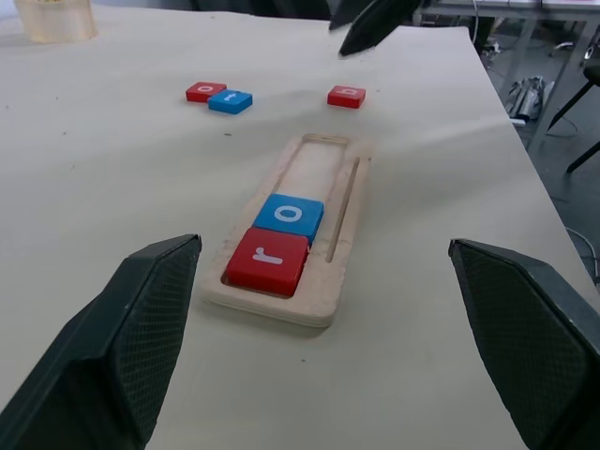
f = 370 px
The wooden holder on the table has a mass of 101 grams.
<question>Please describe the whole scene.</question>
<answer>Two dark gripper fingers frame a pale tabletop on which a light-coloured holder contains one red and one blue block. Three further blocks, two red and one blue, lie on the table beyond it, and a dark object extends into view at the top. A grey floor with cables and furniture legs is visible to the right.</answer>
<question>What's the depth of the red block at 269,260 in this frame (cm)? No need to be exact. Format: JSON</question>
<answer>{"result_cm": 18}</answer>
<question>Say how far the red block at 269,260 is from the spot at 363,298. Report lengths in cm. No need to be exact. Format: JSON</question>
<answer>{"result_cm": 5}</answer>
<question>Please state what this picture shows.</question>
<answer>The picture shows a gripper's view of a pale table bearing several red and blue lettered blocks, two of which sit in a shallow holder.</answer>
<question>Along the viewing direction, how far away is the spot at 363,298 (cm)? No need to be exact. Format: JSON</question>
<answer>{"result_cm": 18}</answer>
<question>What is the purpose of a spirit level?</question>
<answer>A spirit level is used to check whether a surface is perfectly horizontal or vertical.</answer>
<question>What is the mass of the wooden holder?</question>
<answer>The wooden holder has a mass of 101 grams.</answer>
<question>Depth to the spot at 26,16, please. Report lengths in cm. No need to be exact. Format: JSON</question>
<answer>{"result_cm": 51}</answer>
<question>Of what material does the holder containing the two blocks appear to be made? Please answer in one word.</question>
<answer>Wood</answer>
